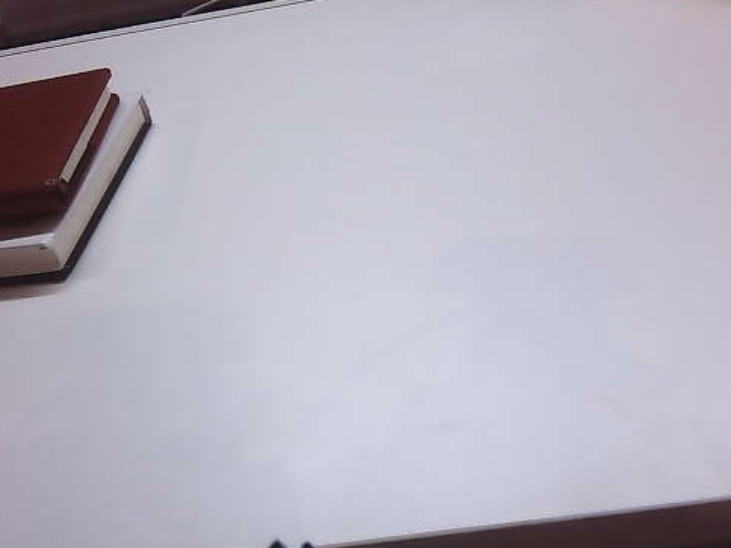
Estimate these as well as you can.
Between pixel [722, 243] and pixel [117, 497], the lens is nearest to pixel [117, 497].
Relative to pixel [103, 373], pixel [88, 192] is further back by 8.8 centimeters.
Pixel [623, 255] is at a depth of 30.6 centimeters.
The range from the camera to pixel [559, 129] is 39.8 centimeters.
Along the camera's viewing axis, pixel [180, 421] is 27.0 centimeters out.
